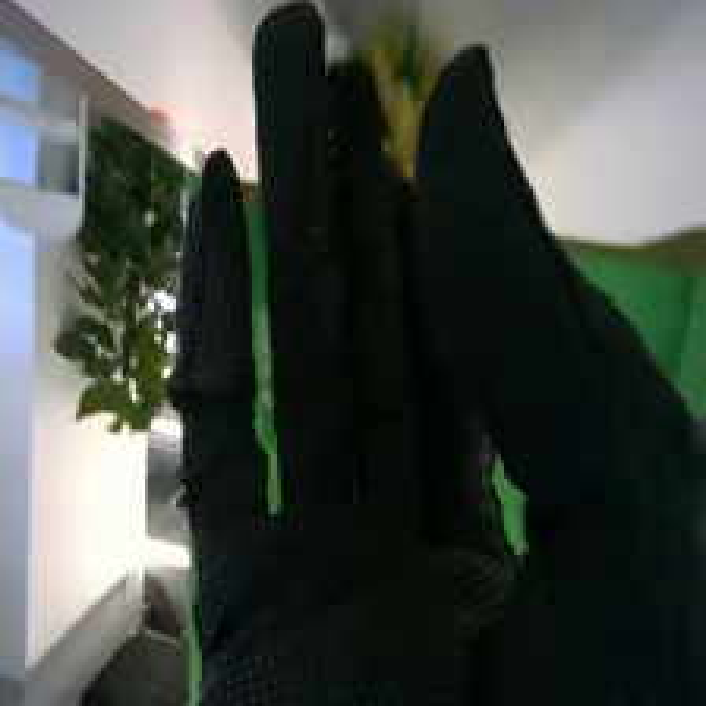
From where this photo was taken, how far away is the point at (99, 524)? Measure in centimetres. 275.3 cm
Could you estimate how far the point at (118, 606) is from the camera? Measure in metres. 3.045 m
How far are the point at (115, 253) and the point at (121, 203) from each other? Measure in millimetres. 197 mm
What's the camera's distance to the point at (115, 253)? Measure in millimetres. 2397 mm
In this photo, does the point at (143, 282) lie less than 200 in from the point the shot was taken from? yes
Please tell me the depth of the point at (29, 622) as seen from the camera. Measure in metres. 2.227 m
